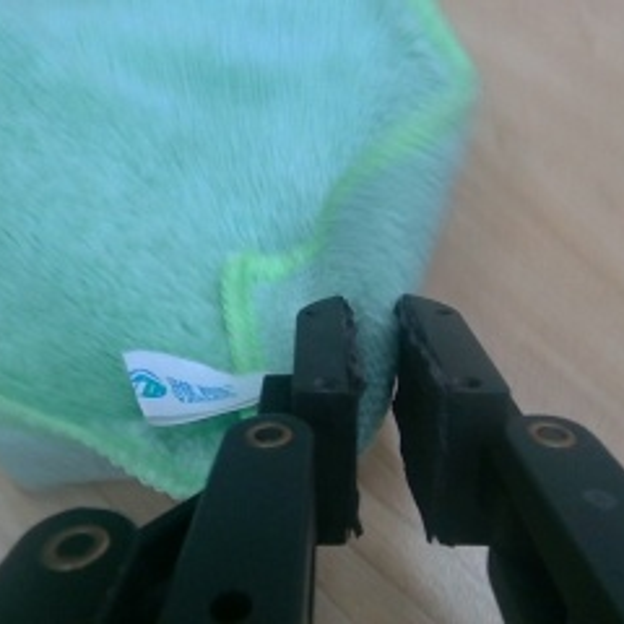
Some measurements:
Longest visible extent of the small white care label @ (185, 391)?
2.3 cm

Which is closer: the small white care label @ (185, 391), the green towel @ (154, 170)?
the small white care label

Jaw opening for the small white care label @ (185, 391)?
1.3 cm

